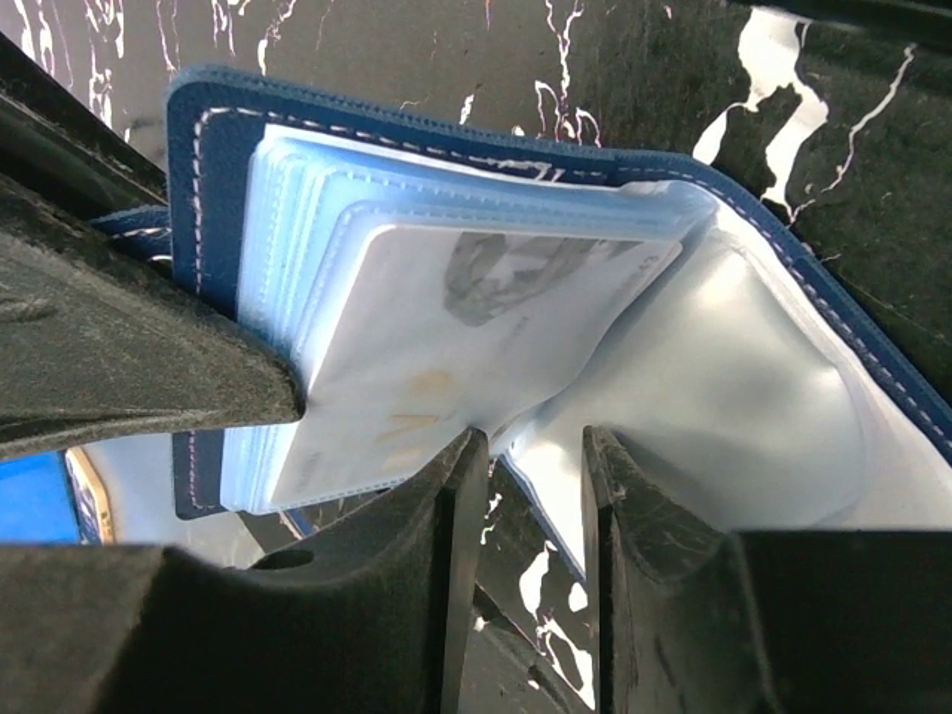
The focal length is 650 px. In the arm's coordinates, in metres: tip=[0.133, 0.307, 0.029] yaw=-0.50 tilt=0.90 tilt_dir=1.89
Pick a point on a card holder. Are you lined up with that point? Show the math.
Card holder: at (745, 372)
Going straight down, the gripper lands at: (557, 428)
Offset right in the picture ≈ 0.047 m
Offset up in the picture ≈ 0.025 m
Picture right, in the arm's axes = (cos(yaw), sin(yaw)) = (cos(-0.50), sin(-0.50)) = (0.878, -0.479)
Picture up, in the arm's axes = (-sin(yaw), cos(yaw)) = (0.479, 0.878)
Move = offset right × picture right + offset up × picture up = 0.047 × (0.878, -0.479) + 0.025 × (0.479, 0.878) = (0.053, -0.001) m
Goal = tip + move = (0.133, 0.307) + (0.053, -0.001) = (0.186, 0.306) m
Length of the move = √(0.053² + (-0.001)²) = 0.053 m
Lined up (within 0.02 m)? 0.053 ≥ 0.02, so no
